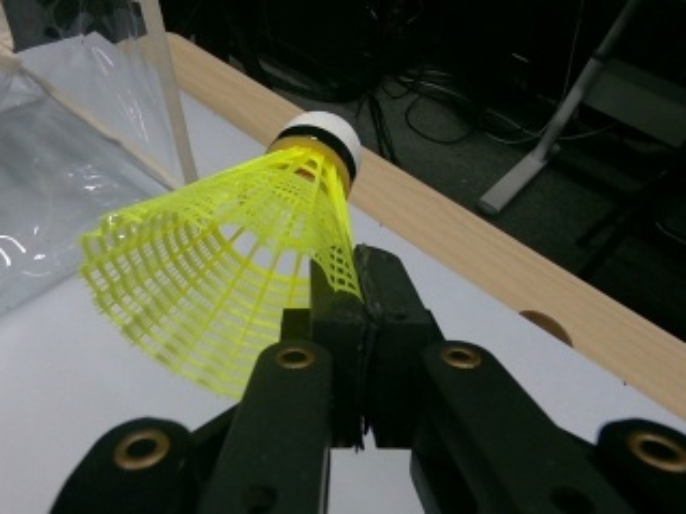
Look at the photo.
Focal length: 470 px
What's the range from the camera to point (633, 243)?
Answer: It's about 1.479 metres away.
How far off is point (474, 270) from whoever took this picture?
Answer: The depth is 0.397 metres.
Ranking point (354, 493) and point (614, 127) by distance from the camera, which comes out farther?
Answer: Farther: point (614, 127)
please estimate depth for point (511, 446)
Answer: Close to 0.054 metres.
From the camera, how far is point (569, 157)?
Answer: The camera is 1.705 metres from point (569, 157).
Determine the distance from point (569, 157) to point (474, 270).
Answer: Approximately 1.524 metres.
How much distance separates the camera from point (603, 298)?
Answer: Approximately 0.400 metres.
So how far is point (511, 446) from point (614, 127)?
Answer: Approximately 1.863 metres.
